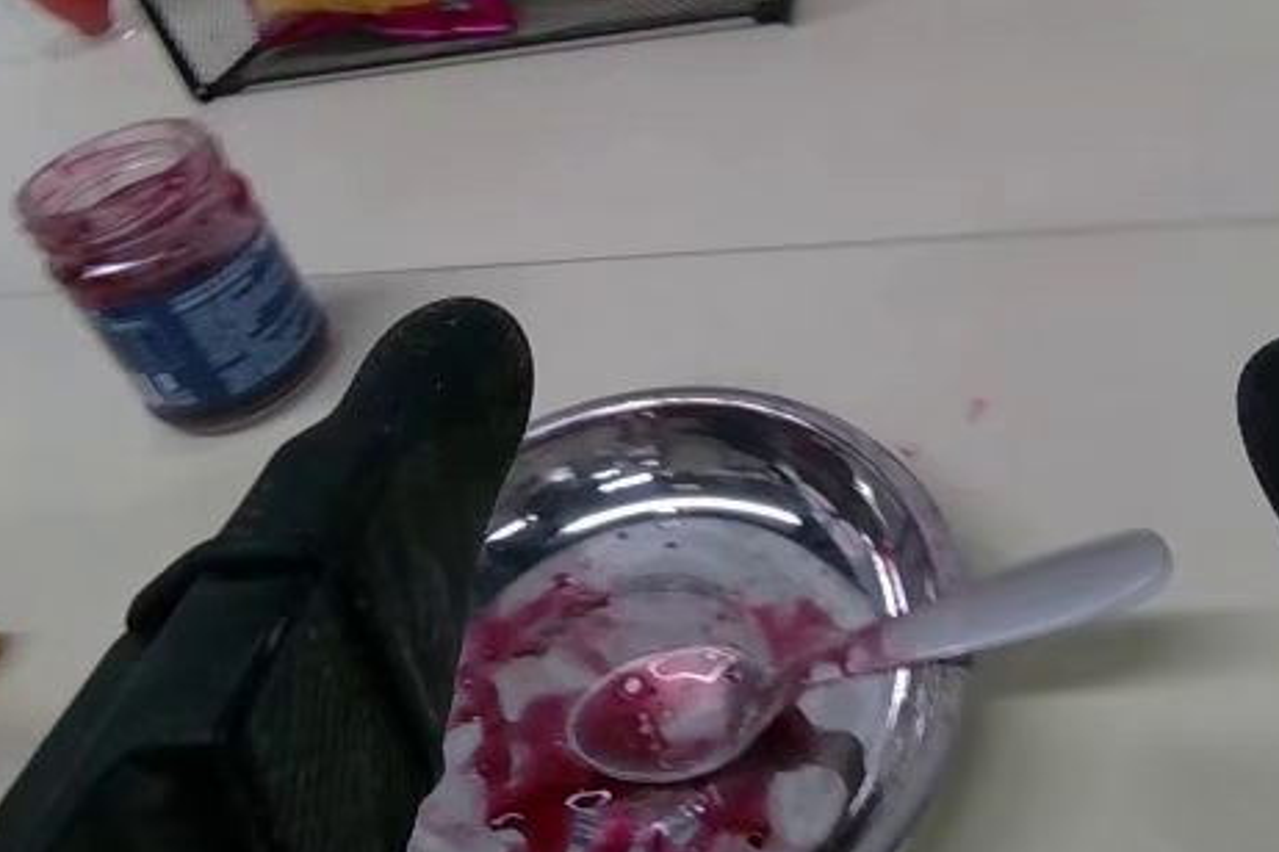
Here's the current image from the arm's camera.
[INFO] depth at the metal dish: 25 cm
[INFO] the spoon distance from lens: 22 cm
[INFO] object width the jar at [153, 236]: 5 cm
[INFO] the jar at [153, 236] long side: 9 cm
